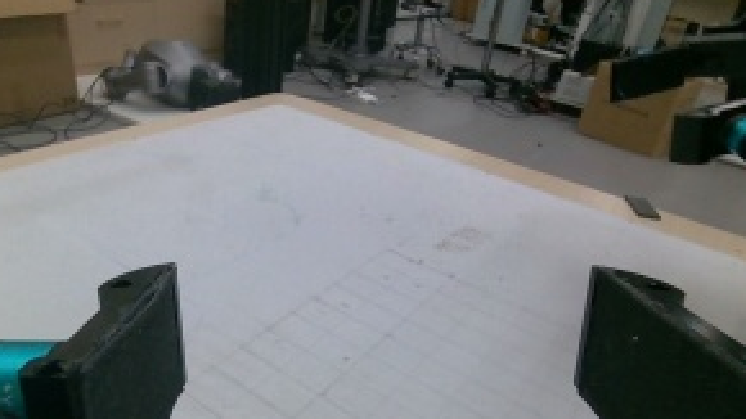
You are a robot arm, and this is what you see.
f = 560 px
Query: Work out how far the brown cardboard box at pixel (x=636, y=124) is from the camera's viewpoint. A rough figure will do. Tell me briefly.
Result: It's about 2683 mm away.
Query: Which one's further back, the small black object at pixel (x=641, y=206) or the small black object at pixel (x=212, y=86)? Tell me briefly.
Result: The small black object at pixel (x=212, y=86) is the more distant one.
